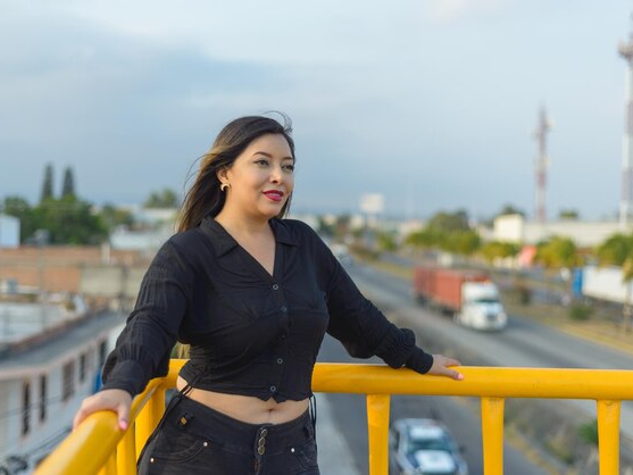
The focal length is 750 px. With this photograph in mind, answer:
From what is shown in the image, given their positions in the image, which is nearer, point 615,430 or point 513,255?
point 615,430

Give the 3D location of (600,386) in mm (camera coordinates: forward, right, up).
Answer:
(2667, 1001, -527)

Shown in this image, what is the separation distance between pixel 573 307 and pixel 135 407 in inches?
1506

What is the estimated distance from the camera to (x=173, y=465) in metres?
2.17

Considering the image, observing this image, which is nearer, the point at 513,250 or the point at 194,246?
the point at 194,246

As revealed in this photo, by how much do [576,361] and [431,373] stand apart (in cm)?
2376

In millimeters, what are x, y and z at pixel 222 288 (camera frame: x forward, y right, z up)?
(2151, -270, -145)

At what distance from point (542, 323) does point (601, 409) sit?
3602cm

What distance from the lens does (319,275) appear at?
245cm

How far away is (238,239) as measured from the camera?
2.29 meters

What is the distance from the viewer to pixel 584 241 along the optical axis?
6653cm

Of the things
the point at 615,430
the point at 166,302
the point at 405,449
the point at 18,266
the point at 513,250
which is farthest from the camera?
the point at 513,250

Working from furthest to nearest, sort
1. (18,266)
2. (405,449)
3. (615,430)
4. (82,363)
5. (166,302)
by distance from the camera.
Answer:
(18,266)
(405,449)
(82,363)
(615,430)
(166,302)

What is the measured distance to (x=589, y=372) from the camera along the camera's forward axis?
271 cm

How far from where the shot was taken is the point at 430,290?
41970 millimetres

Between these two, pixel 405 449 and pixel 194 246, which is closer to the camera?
pixel 194 246

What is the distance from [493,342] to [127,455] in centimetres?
2918

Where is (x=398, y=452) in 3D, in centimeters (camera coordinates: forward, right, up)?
(1797, 195, -513)

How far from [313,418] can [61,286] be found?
82.1 ft

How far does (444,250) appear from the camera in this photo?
64603 mm

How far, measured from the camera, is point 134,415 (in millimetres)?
2143

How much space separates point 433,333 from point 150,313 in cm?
3047

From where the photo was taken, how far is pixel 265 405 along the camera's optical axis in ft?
7.22
